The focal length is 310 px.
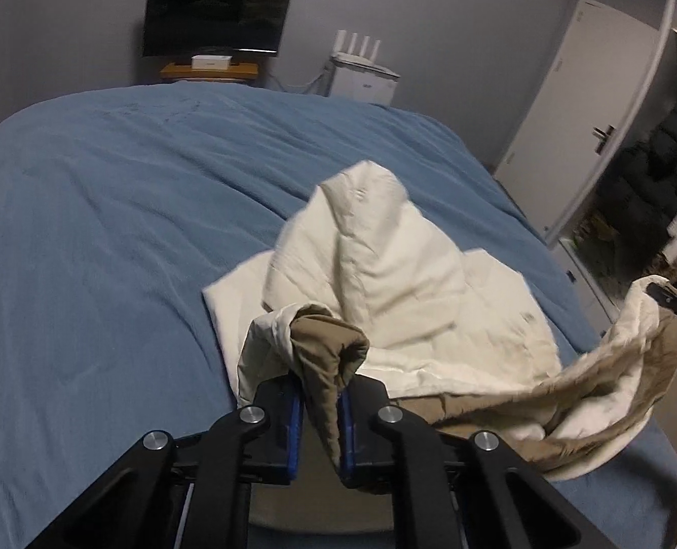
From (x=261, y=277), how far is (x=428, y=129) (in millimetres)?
763

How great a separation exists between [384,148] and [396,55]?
121.6cm

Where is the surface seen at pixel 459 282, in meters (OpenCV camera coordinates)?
(0.173, 0.010, 0.417)

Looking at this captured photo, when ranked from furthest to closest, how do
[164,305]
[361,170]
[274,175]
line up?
1. [274,175]
2. [361,170]
3. [164,305]

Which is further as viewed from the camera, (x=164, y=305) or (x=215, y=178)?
(x=215, y=178)

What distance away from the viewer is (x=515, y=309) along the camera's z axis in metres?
0.456

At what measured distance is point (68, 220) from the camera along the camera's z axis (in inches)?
13.13

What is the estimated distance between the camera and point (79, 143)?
43.7cm

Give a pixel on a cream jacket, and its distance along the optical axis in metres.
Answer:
(403, 281), 0.346 metres

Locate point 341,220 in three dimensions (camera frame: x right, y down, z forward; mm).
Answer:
(4, -69, 389)

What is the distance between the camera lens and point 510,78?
159.9 cm

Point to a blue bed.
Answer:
[68, 260]

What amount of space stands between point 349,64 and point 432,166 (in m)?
1.042

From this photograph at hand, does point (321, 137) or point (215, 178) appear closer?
point (215, 178)

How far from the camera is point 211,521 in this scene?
40 mm

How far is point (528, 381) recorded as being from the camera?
0.362 metres

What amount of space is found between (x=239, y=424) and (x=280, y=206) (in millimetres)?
447

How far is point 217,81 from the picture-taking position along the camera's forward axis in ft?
3.515

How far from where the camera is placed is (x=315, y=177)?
55.4 centimetres
